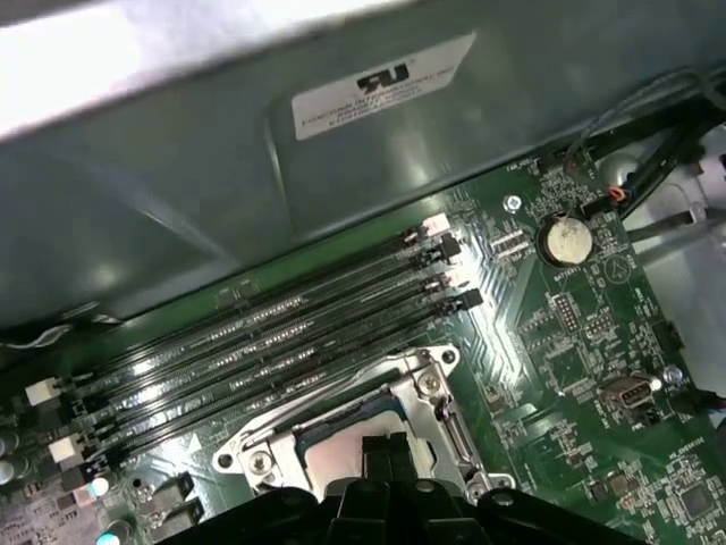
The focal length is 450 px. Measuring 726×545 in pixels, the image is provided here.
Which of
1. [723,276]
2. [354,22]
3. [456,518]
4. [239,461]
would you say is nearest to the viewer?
[354,22]

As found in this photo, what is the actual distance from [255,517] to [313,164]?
76mm

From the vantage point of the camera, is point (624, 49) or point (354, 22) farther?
point (624, 49)

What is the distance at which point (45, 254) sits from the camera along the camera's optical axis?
0.085 meters

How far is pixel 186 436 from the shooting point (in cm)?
16.7

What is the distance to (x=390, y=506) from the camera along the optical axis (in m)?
0.098

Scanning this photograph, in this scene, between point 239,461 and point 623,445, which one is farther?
point 623,445

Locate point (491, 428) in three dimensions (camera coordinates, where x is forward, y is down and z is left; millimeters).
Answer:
(180, 61, -53)

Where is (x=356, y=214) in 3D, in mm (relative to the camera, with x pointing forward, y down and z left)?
(168, -24, 1)

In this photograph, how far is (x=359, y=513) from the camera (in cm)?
9.3

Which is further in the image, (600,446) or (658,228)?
(658,228)

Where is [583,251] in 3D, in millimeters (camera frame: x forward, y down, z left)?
(185, -11, -92)

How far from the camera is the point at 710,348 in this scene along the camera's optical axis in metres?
0.211

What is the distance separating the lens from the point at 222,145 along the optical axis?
0.228ft

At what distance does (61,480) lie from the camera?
6.32 inches

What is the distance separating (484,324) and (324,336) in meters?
0.065

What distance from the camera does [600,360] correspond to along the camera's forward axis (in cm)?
18.9

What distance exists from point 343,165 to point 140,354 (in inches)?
4.49

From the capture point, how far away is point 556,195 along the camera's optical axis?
19.3 centimetres

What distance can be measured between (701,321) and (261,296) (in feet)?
0.670

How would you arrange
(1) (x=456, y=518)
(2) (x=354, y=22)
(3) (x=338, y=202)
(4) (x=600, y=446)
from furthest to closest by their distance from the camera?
(4) (x=600, y=446) > (3) (x=338, y=202) > (1) (x=456, y=518) > (2) (x=354, y=22)

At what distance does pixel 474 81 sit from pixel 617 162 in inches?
6.51

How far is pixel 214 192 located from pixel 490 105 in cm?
6.6
